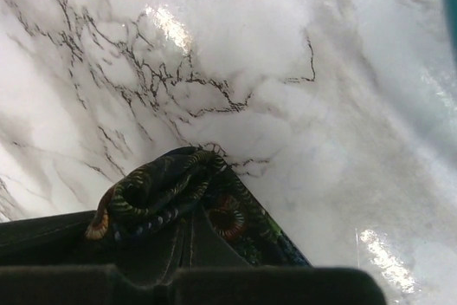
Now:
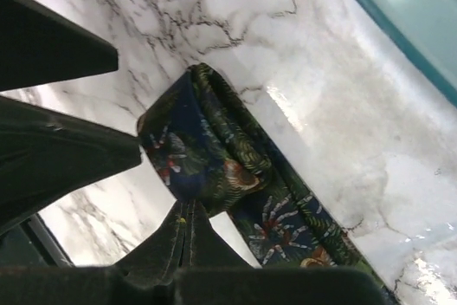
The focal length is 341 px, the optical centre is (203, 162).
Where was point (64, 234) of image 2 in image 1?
hidden
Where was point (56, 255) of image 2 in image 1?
out of view
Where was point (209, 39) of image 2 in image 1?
[204, 100]
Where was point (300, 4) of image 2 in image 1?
[321, 71]
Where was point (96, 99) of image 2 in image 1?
[57, 155]
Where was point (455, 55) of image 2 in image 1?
out of view
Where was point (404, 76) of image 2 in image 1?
[442, 162]
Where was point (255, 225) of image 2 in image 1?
out of view
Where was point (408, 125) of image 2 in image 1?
[441, 212]
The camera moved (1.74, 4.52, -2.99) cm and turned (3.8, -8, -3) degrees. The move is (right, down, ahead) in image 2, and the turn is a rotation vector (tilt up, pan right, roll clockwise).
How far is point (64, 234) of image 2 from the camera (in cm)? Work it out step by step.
Same point in image 1: hidden, so can't triangulate
Depth ≈ 27.6 cm
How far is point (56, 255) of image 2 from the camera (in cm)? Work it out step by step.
Same point in image 1: out of view, so can't triangulate
Depth ≈ 29.3 cm
